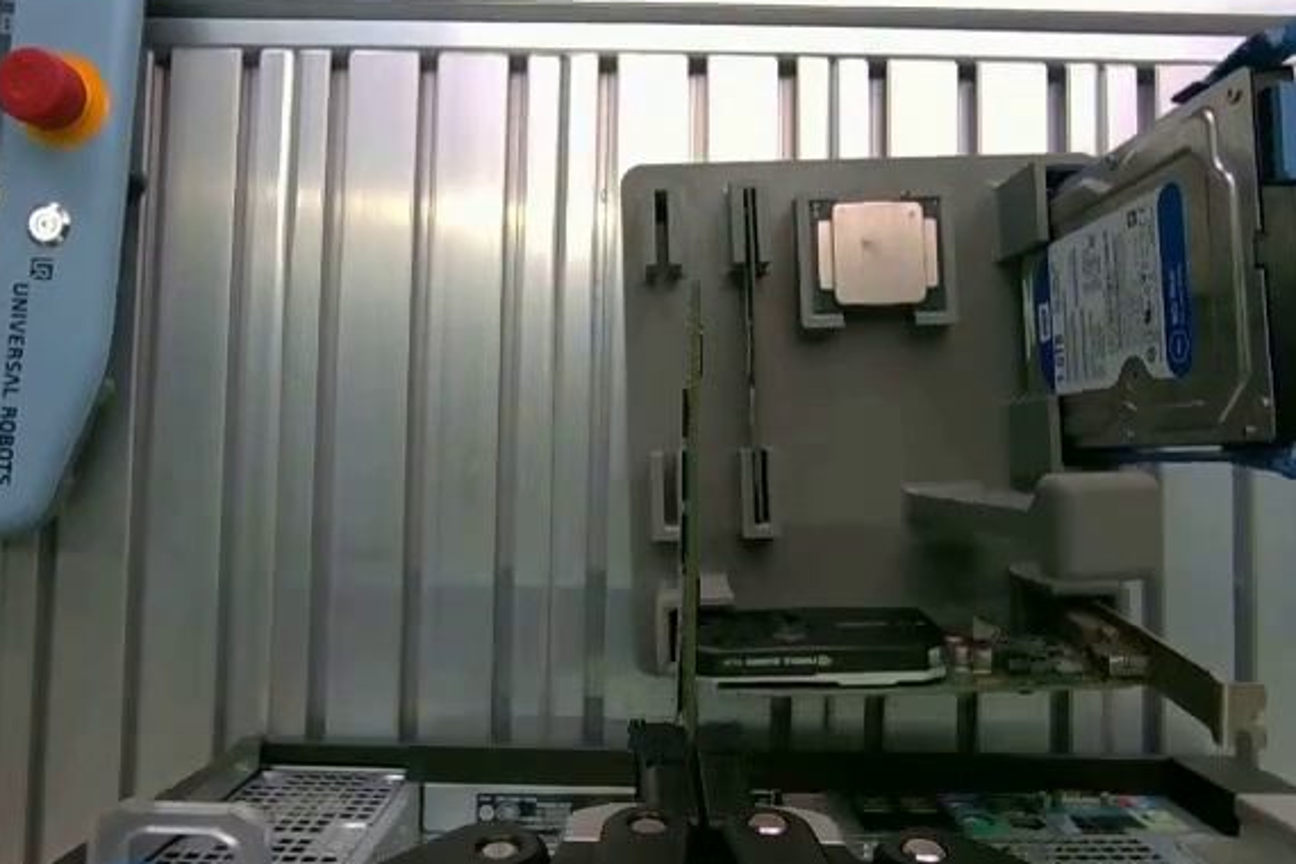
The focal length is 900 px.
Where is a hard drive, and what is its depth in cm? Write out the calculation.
Location: (1183, 283)
Endpoints: (1171, 114), (1191, 443)
Span in the image = sqrt((1191 - 1171)^2 + (443 - 114)^2) = 330 px
Real span ≈ 10.0 cm
Distance from the camera = focal length * real span / span in the image = 900 * 10.0 / 330 = 27.3 cm
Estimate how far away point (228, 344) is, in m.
0.39
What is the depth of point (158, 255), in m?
0.39
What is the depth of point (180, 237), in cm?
38.9
